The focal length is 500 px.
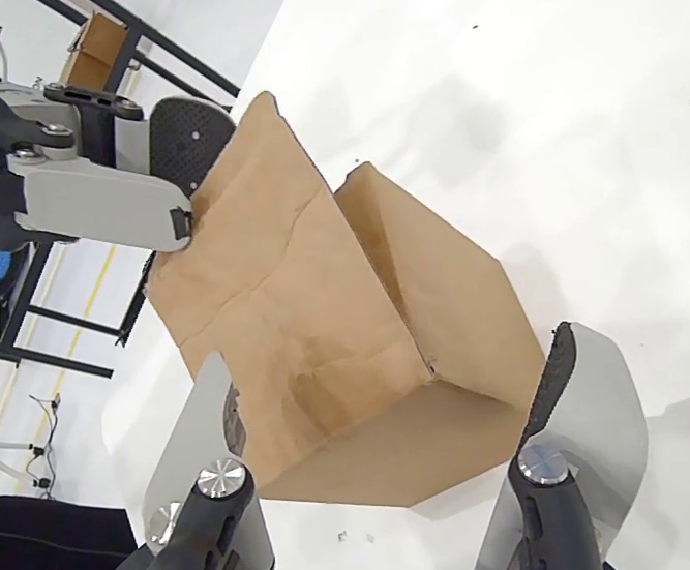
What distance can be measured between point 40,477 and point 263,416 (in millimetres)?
2259

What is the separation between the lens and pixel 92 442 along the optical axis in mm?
1772

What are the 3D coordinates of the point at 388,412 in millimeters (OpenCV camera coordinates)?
(9, 32, 122)

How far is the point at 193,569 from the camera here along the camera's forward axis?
0.072 m

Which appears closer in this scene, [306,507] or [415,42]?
[306,507]

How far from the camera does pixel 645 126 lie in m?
0.177

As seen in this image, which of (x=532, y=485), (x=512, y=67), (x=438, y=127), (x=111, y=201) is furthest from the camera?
(x=438, y=127)

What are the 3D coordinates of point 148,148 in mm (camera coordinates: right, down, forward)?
(-76, -51, 205)

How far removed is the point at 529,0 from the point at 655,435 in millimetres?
215

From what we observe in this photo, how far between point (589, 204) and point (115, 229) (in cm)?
16.5

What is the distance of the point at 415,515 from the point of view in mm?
193

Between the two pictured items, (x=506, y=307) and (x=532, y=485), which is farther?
(x=506, y=307)

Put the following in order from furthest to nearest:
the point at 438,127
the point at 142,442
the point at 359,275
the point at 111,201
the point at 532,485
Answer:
the point at 142,442 > the point at 438,127 > the point at 111,201 > the point at 359,275 > the point at 532,485

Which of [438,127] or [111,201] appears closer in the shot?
[111,201]

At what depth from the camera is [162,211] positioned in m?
0.164

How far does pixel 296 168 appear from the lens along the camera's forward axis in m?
0.150

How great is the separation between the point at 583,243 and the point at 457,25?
167mm

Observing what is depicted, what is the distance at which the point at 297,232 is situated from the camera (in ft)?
0.477

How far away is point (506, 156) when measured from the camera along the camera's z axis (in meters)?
0.225

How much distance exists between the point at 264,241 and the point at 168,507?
85 mm

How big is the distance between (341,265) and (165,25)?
3.707 meters

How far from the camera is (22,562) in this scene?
0.630 m

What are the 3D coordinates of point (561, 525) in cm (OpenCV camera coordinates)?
(3.3, 3.8, 7.1)
